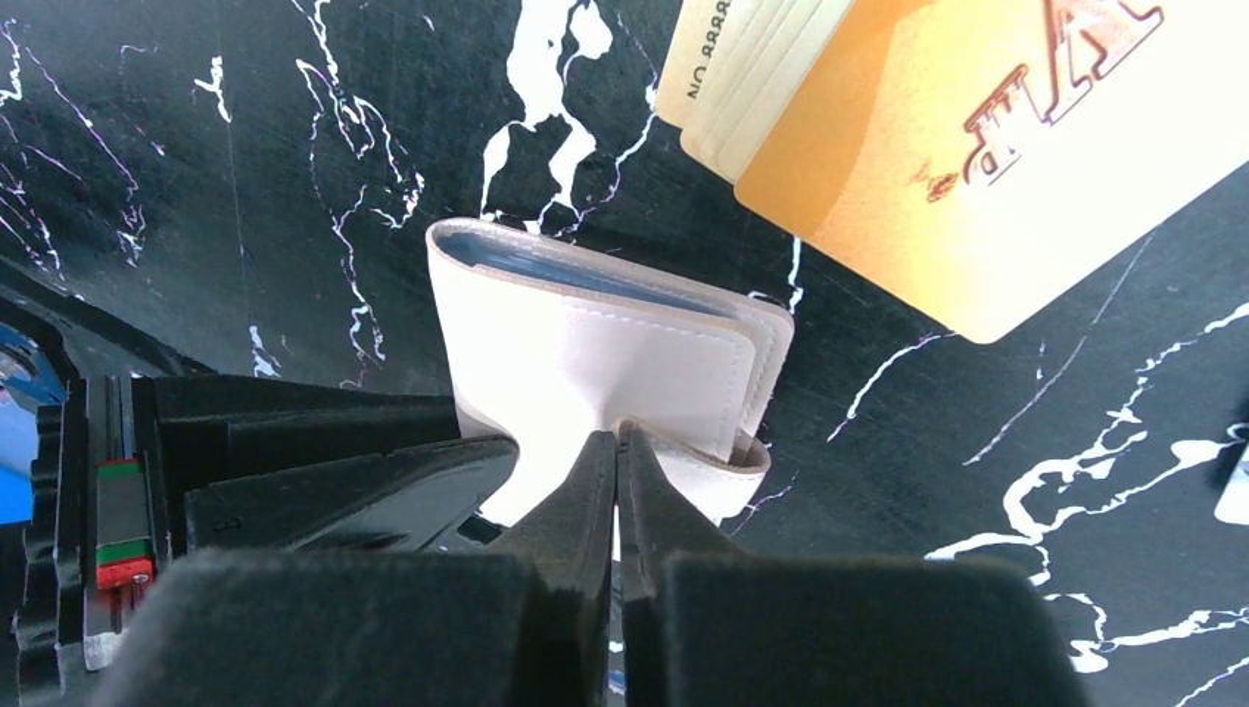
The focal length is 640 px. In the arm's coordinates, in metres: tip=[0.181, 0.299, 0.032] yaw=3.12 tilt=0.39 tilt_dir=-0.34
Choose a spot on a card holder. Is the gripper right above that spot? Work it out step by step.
Card holder: pixel (604, 339)
Spot straight below the gripper: (643, 388)
Gap right in the picture ≈ -0.006 m
Gap up in the picture ≈ 0.025 m
Picture right, in the arm's axes = (cos(yaw), sin(yaw)) = (cos(3.12), sin(3.12)) = (-1.000, 0.022)
Picture up, in the arm's axes = (-sin(yaw), cos(yaw)) = (-0.022, -1.000)
Move = gap right × picture right + gap up × picture up = -0.006 × (-1.000, 0.022) + 0.025 × (-0.022, -1.000) = (0.005, -0.025) m
Target = tip + move = (0.181, 0.299) + (0.005, -0.025) = (0.186, 0.274) m
Length of the move = √(0.005² + (-0.025)²) = 0.025 m
Lined up (within 0.02 m)? 0.025 ≥ 0.02, so no
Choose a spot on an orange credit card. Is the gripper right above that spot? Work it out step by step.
Orange credit card: pixel (959, 148)
Spot straight below the gripper: (643, 388)
Gap right in the picture ≈ 0.049 m
Gap up in the picture ≈ 0.076 m
Picture right, in the arm's axes = (cos(yaw), sin(yaw)) = (cos(3.12), sin(3.12)) = (-1.000, 0.022)
Picture up, in the arm's axes = (-sin(yaw), cos(yaw)) = (-0.022, -1.000)
Move = gap right × picture right + gap up × picture up = 0.049 × (-1.000, 0.022) + 0.076 × (-0.022, -1.000) = (-0.051, -0.075) m
Target = tip + move = (0.181, 0.299) + (-0.051, -0.075) = (0.130, 0.224) m
Length of the move = √((-0.051)² + (-0.075)²) = 0.091 m
Lined up (within 0.02 m)? 0.091 ≥ 0.02, so no
